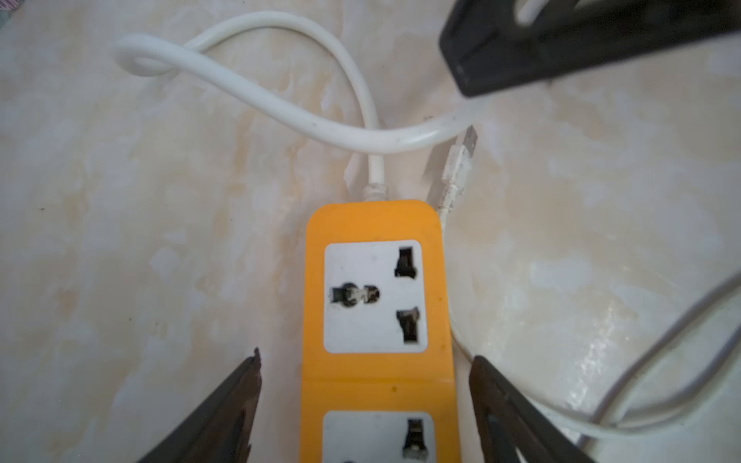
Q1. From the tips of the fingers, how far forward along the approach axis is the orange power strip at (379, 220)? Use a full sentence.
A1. Along the gripper's pointing direction, the orange power strip at (379, 220) lies ahead of the fingertips by 21 mm.

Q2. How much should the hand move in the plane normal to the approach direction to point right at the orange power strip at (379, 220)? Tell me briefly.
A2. Move 4 mm right and 48 mm up.

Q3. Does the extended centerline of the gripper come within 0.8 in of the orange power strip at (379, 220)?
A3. no

